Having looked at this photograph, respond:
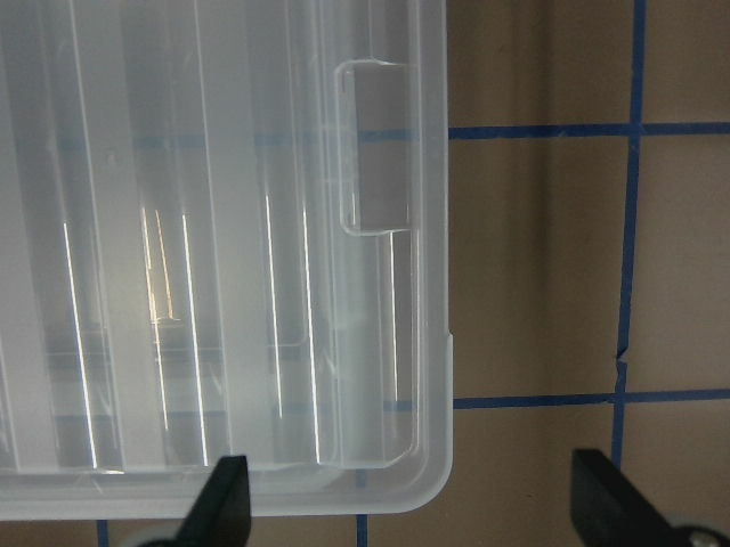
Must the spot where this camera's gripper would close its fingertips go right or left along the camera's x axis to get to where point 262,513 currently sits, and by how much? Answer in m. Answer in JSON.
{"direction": "left", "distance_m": 0.075}

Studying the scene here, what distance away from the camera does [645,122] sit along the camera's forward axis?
0.445 metres

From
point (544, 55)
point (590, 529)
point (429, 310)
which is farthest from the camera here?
point (544, 55)

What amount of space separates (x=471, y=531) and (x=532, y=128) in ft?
1.235

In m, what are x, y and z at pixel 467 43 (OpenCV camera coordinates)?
(0.081, -0.186, 0.430)

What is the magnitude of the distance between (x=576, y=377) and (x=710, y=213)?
184 millimetres

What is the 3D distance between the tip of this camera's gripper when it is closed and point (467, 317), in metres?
0.319

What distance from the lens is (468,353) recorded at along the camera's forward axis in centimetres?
47.5

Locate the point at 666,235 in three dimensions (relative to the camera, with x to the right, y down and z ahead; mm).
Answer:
(261, -33, 462)

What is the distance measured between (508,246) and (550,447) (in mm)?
194

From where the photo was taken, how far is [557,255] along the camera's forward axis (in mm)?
462

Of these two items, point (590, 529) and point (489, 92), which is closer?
point (590, 529)

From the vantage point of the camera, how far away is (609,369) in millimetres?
482

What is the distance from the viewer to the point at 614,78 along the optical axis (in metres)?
0.438

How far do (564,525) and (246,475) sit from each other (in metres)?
0.466

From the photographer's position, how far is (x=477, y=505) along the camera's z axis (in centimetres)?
50.2

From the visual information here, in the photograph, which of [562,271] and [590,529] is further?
[562,271]

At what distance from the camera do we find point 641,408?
0.489 metres

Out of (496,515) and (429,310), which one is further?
(496,515)

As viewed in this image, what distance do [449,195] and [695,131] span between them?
214 mm

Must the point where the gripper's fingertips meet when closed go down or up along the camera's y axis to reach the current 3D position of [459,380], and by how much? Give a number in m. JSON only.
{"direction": "down", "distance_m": 0.039}

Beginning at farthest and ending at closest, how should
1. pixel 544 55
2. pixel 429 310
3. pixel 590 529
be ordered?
pixel 544 55 > pixel 429 310 > pixel 590 529

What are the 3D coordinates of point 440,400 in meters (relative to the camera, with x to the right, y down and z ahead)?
(0.041, 0.070, 0.294)

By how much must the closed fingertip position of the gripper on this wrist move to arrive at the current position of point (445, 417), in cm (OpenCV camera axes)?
(3.2, 2.3, 13.5)

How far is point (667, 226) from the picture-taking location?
18.12 inches

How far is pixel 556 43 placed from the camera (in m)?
0.432

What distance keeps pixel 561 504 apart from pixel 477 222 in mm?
283
